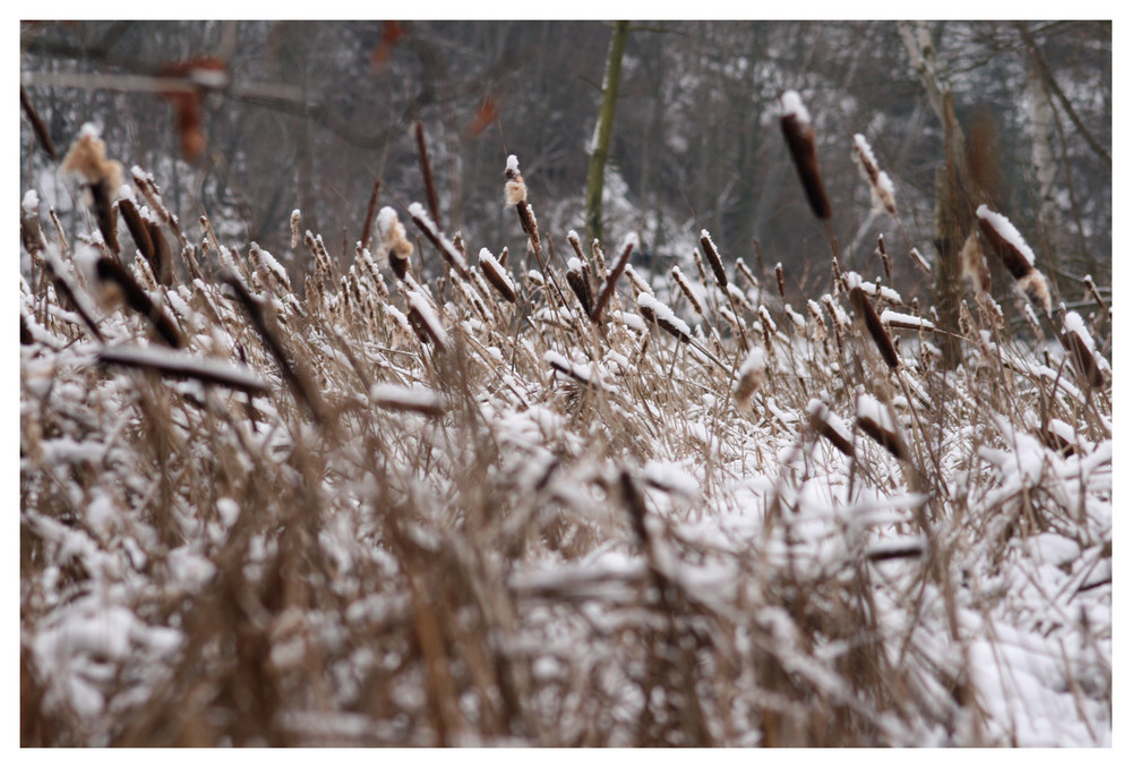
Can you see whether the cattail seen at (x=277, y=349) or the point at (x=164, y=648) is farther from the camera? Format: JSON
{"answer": "cattail seen at (x=277, y=349)"}

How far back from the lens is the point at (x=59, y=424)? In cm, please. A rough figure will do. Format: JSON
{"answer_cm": 139}

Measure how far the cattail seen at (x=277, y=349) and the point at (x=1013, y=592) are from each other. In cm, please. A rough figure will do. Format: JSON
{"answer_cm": 101}

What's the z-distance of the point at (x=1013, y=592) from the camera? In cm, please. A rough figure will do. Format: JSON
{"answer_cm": 136}

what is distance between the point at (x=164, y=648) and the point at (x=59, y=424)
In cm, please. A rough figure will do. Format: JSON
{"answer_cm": 49}

